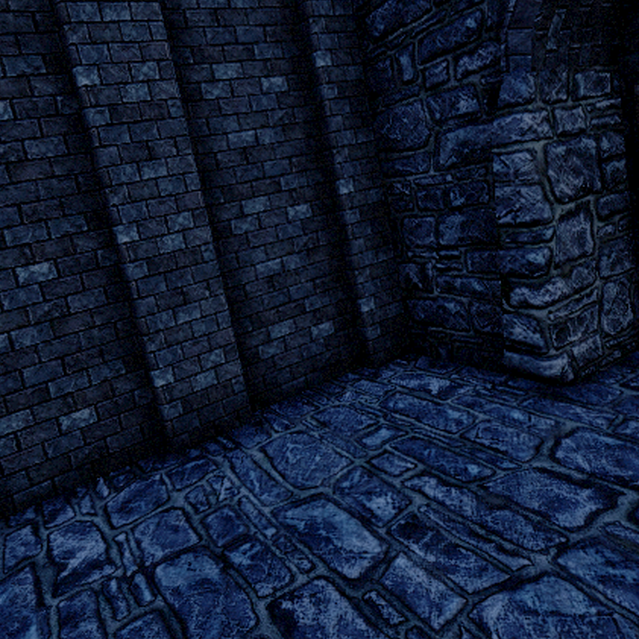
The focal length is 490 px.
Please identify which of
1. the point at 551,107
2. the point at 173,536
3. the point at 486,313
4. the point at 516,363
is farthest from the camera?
the point at 486,313

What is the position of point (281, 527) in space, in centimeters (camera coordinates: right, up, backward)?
(-31, -152, -372)

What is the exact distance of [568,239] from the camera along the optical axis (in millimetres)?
4853

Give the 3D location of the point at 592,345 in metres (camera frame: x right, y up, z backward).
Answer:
(2.64, -0.22, -5.24)

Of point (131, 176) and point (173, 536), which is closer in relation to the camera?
point (173, 536)

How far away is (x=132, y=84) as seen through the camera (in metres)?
4.36

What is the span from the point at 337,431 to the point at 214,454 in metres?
1.26

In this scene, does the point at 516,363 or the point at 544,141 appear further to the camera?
the point at 516,363

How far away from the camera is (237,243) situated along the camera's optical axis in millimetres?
5393

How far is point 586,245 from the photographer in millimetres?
5024

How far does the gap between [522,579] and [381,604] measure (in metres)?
0.80

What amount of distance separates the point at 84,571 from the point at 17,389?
5.87 ft

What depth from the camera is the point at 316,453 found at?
467 centimetres

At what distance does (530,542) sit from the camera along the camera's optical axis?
3288mm

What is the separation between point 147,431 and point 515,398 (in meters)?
3.72

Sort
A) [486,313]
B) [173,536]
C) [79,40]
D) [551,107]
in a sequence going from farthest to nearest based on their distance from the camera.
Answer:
[486,313] → [551,107] → [79,40] → [173,536]

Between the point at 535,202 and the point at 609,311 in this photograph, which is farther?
the point at 609,311

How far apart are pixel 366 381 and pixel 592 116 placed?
3.58 metres

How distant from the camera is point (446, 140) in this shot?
5.29 m

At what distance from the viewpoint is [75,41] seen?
4.02 metres

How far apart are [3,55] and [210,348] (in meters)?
3.39

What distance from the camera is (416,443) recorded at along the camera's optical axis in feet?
15.0

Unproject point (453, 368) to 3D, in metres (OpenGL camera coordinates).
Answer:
(1.53, -0.55, -6.09)
